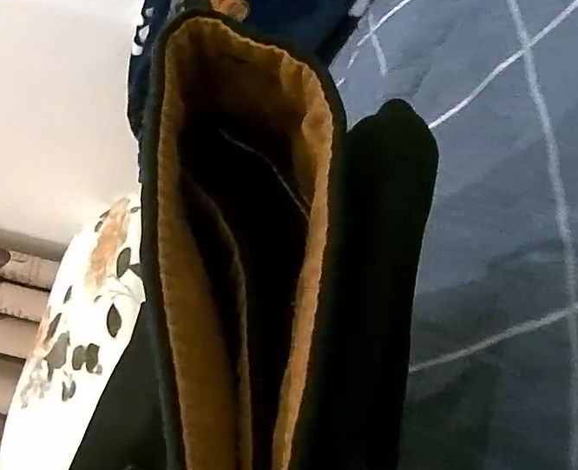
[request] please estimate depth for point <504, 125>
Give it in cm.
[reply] That's 21.3cm.
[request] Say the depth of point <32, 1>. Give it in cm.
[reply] About 60.4cm from the camera.
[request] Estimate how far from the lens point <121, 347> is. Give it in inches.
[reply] The camera is 29.6in from point <121, 347>.
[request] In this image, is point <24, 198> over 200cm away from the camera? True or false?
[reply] false
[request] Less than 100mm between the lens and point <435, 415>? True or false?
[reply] false
